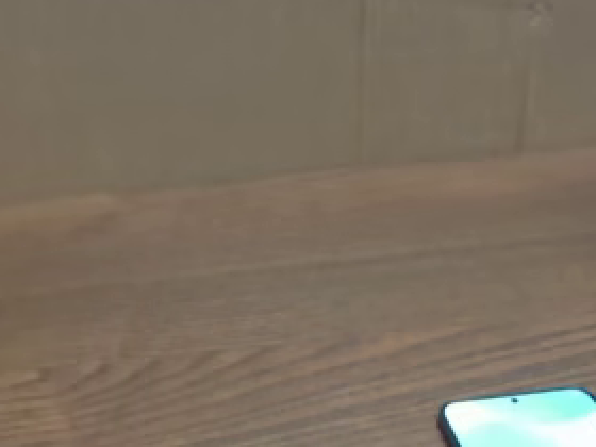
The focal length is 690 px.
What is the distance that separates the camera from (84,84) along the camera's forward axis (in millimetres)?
552

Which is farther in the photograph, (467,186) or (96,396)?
(467,186)

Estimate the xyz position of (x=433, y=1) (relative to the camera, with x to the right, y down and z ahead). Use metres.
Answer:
(0.105, -0.175, 0.579)

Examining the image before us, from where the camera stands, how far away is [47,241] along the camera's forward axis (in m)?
0.52

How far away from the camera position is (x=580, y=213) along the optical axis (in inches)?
21.19

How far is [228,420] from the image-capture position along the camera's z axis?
1.127ft

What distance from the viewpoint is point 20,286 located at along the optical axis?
18.24 inches

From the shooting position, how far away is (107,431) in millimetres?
337

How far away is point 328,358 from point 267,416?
2.24 inches

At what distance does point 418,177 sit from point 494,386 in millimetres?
269

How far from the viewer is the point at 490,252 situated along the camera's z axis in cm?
48.9

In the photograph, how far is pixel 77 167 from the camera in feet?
1.90

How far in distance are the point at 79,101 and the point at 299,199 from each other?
0.645 ft

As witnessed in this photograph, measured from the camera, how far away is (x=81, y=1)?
0.53 meters

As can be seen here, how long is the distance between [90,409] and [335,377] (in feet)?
0.43

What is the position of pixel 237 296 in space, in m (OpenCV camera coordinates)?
(-0.040, 0.048, 0.445)

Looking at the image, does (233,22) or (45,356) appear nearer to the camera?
(45,356)

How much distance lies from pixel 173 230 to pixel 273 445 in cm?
24.1

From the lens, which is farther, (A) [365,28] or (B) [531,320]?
(A) [365,28]

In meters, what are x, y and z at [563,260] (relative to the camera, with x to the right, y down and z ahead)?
(0.173, 0.026, 0.479)

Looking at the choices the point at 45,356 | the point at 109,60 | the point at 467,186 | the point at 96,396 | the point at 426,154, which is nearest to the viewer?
the point at 96,396

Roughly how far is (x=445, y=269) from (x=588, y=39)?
0.891 feet

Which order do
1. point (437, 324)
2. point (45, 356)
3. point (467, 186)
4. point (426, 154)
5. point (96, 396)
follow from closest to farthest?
point (96, 396), point (45, 356), point (437, 324), point (467, 186), point (426, 154)
